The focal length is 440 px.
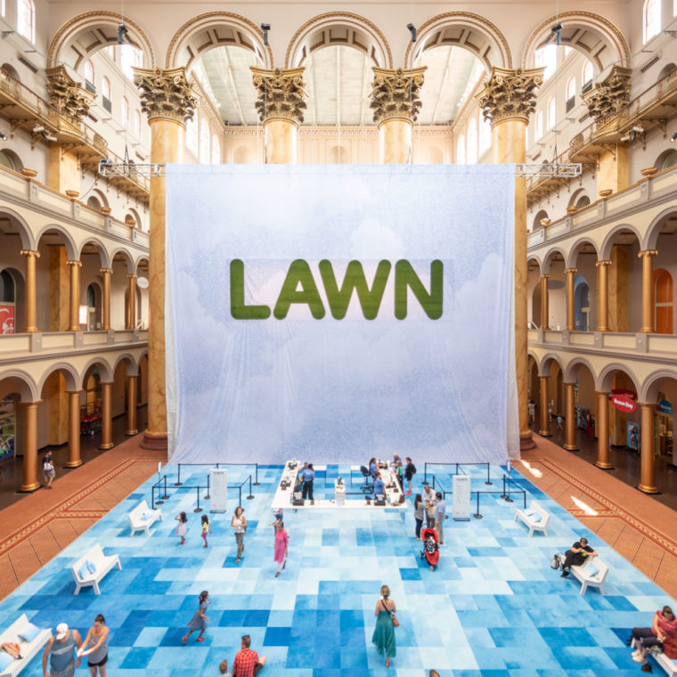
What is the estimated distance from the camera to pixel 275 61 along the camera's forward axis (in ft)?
57.5

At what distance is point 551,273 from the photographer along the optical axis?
26453 mm

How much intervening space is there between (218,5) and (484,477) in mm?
20658

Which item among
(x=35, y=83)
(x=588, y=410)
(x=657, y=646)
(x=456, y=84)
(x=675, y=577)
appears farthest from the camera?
(x=456, y=84)

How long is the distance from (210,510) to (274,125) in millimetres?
14668

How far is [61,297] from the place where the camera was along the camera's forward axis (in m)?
19.0

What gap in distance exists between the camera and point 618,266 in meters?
19.2

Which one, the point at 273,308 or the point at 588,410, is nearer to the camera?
the point at 273,308

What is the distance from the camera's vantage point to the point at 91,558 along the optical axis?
30.0 feet

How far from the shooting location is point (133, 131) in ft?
80.5

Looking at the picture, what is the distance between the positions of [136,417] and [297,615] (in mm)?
19010

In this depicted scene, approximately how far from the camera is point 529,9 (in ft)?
57.7

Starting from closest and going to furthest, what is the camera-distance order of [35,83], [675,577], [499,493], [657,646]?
[657,646], [675,577], [499,493], [35,83]

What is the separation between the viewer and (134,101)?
24.5 metres

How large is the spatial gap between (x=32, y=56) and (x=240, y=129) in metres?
18.4

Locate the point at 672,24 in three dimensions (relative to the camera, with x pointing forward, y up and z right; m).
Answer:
(16.05, 11.42, 12.13)

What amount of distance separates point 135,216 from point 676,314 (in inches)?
1086

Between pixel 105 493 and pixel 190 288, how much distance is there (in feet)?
25.0

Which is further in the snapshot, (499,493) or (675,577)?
(499,493)

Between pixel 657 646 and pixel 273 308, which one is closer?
pixel 657 646

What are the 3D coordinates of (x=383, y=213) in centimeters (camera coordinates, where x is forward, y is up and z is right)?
(1125, 319, 115)

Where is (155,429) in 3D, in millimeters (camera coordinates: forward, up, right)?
(18078, -3741, -7500)

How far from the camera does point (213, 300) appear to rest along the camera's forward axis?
37.0 ft
